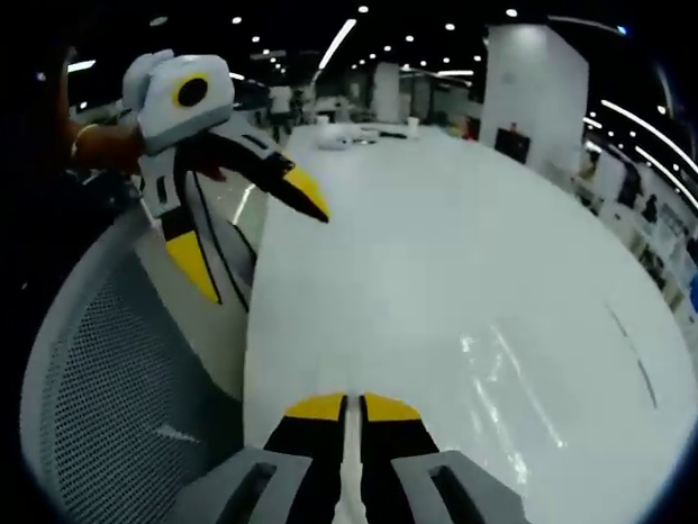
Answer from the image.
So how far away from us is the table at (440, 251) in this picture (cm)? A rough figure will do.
The table at (440, 251) sits about 33 centimetres away.

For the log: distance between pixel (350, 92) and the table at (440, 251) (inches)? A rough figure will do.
approx 196 inches

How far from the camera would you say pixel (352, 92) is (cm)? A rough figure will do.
Roughly 394 centimetres from the viewpoint.

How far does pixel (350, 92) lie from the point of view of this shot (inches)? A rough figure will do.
I'd estimate 155 inches.

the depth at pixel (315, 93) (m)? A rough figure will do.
That's 3.96 metres.

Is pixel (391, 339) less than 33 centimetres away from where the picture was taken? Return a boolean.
true

